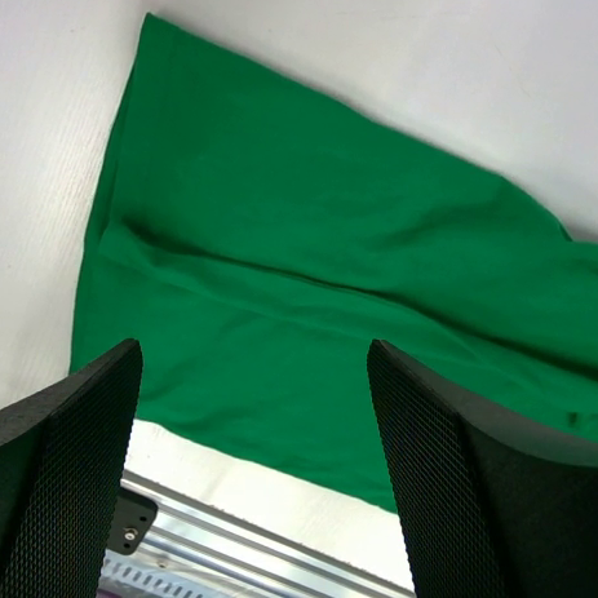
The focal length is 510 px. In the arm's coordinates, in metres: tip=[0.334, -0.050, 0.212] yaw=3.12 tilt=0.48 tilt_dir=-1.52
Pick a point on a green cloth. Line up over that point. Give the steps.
Green cloth: at (273, 230)
Spot straight below the gripper: (267, 202)
Error right in the picture ≈ 0.003 m
Error up in the picture ≈ -0.019 m
Picture right, in the arm's axes = (cos(yaw), sin(yaw)) = (cos(3.12), sin(3.12)) = (-1.000, 0.022)
Picture up, in the arm's axes = (-sin(yaw), cos(yaw)) = (-0.022, -1.000)
Move = error right × picture right + error up × picture up = 0.003 × (-1.000, 0.022) + (-0.019) × (-0.022, -1.000) = (-0.003, 0.019) m
New position = tip + move = (0.334, -0.050) + (-0.003, 0.019) = (0.331, -0.031) m
Length of the move = √((-0.003)² + 0.019²) = 0.019 m
Lined up already (within 0.02 m)? 0.019 < 0.02, so yes
